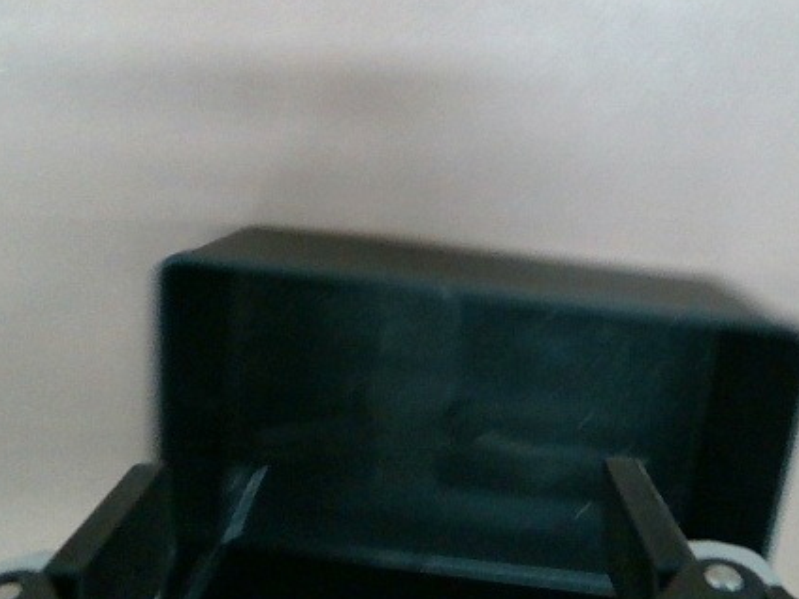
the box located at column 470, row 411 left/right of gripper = right
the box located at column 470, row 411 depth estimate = 0.465 meters
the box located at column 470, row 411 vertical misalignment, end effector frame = 0.106 meters down
